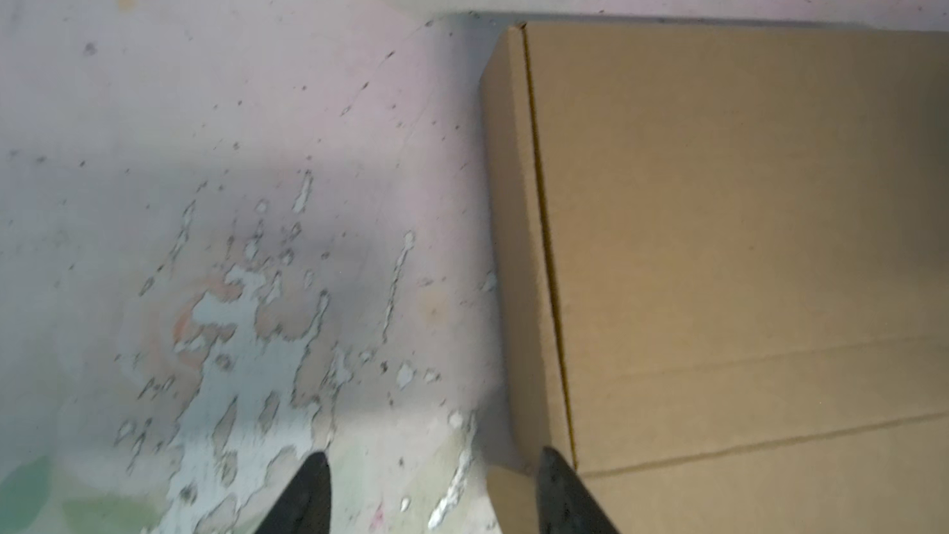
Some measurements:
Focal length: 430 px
Operator: How far left or right should I steer the arm to line up with the box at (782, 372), in meters? Leave out the unit. Count right as positive.
Robot: 0.121
Operator: Give the depth of the box relative to the camera. [meters] Leave out the unit.
Robot: 0.146
